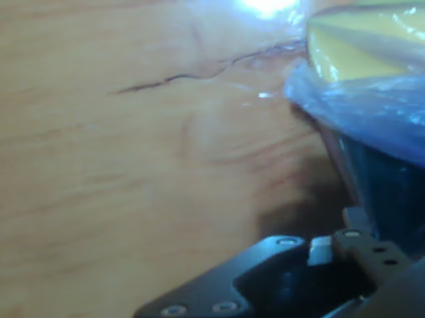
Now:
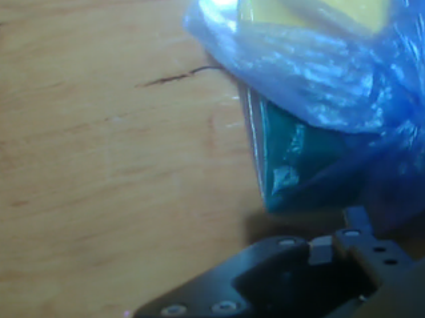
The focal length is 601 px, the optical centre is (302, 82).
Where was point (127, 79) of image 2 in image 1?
[101, 85]
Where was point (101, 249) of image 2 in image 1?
[71, 257]
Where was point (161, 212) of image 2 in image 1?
[133, 221]
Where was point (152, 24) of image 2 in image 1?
[128, 30]
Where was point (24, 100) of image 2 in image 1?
out of view
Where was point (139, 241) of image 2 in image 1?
[109, 250]
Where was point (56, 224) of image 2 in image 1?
[26, 230]
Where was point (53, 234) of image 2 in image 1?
[23, 240]
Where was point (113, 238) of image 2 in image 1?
[84, 246]
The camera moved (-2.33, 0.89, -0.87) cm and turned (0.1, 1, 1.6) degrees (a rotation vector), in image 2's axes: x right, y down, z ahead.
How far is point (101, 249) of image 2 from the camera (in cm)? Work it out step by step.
In image 1: (71, 257)
Lens distortion: small
Without the rotation = (71, 257) rotated by (-0.1, -1, -1.6) degrees = (64, 266)
Parallax in x = 64 - 101 = -37 px
Pixels from centre = 64 - 302 = -238 px
Depth = (focal length · move right - pixels from centre · move ahead) / parallax = (601 · (-2.33) - (-238) · (-0.87)) / (-37) = (-1400.33 - 207.06) / (-37) = -1607.39 / (-37) = 43.4 cm
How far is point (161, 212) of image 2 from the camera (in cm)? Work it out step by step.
In image 1: (133, 221)
Lens distortion: small
Without the rotation = (133, 221) rotated by (-0.1, -1, -1.6) degrees = (126, 228)
Parallax in x = 126 - 161 = -35 px
Pixels from centre = 126 - 302 = -176 px
Depth = (focal length · move right - pixels from centre · move ahead) / parallax = (601 · (-2.33) - (-176) · (-0.87)) / (-35) = (-1400.33 - 153.12) / (-35) = -1553.45 / (-35) = 44.4 cm
